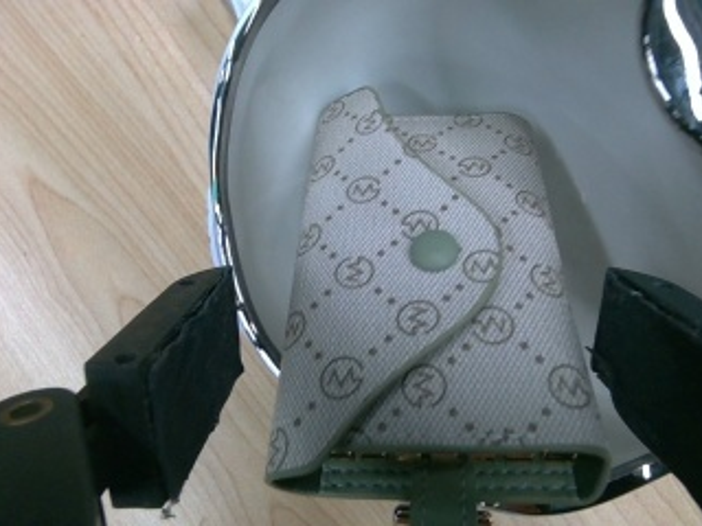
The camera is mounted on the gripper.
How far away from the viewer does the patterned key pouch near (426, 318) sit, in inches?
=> 3.8 inches.
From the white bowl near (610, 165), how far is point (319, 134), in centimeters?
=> 8.1 centimeters.
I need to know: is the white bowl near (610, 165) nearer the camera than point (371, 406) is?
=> No.
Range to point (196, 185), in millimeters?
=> 186 millimeters.
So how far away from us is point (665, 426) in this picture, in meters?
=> 0.072 meters.
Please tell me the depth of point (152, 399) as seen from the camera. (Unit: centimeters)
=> 6.6 centimeters.
